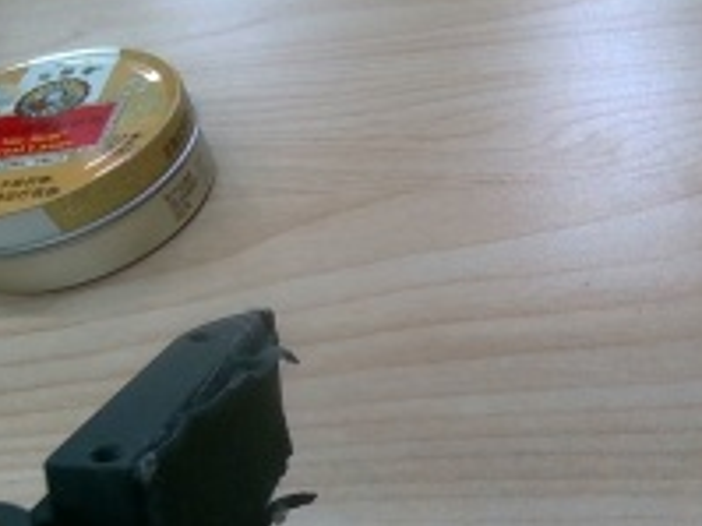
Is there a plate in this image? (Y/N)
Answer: N
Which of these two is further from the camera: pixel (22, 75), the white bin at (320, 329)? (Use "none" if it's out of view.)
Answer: none
Locate the tin with one point. (Use "none" if it's out of view.)
Answer: (51, 164)
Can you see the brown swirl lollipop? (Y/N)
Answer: N
